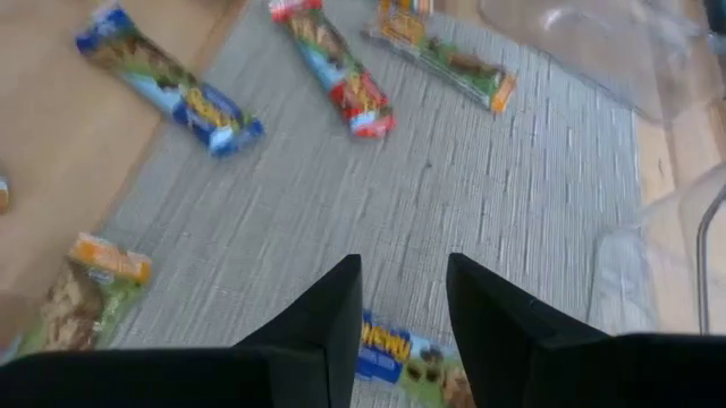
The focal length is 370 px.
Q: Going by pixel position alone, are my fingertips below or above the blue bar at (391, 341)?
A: Above
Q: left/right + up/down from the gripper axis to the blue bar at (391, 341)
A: Right: 0.1 cm, then down: 8.7 cm
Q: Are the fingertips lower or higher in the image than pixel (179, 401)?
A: Higher
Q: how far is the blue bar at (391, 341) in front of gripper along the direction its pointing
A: About 6.8 cm
